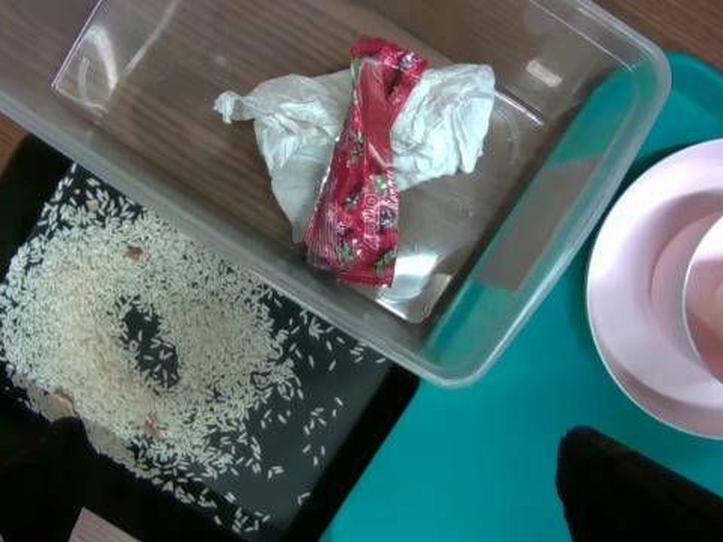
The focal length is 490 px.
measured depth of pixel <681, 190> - 12.7 in.
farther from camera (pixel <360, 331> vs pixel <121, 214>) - Pixel <121, 214>.
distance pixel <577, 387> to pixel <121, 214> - 12.6 in.
